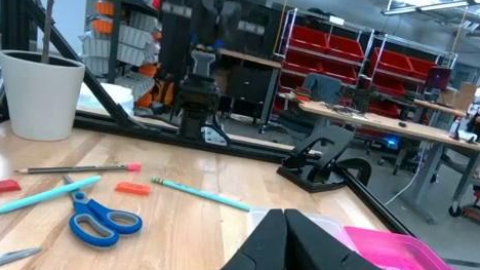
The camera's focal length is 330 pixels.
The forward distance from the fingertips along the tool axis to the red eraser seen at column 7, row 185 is 11 inches.
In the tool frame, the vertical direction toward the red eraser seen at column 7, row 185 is down.
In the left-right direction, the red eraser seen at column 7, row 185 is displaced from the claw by 13 inches to the left.
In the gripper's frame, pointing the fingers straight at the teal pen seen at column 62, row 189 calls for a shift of 10 inches to the left and 5 inches down.
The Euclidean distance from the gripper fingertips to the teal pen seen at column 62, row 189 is 16 inches.
